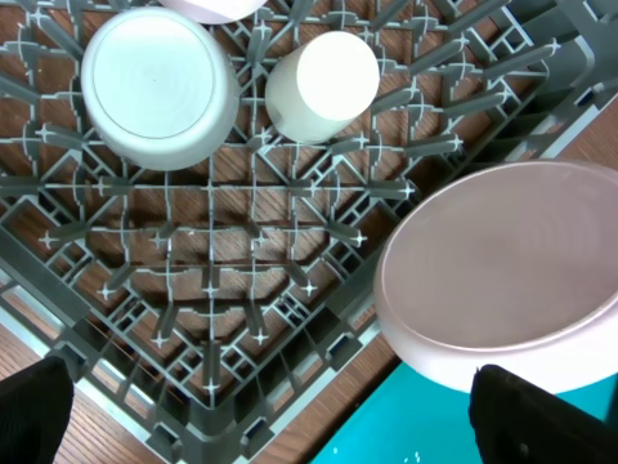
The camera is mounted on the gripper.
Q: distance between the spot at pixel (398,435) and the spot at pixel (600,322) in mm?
Roughly 299 millimeters.
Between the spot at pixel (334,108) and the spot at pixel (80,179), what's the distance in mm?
Roughly 223 millimeters.
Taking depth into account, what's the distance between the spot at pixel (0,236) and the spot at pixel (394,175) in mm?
Roughly 352 millimeters.
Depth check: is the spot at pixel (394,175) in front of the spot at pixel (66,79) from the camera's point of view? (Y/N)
N.
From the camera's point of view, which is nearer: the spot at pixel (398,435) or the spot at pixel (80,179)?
The spot at pixel (80,179).
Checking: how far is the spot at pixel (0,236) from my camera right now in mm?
Roughly 322 millimeters.
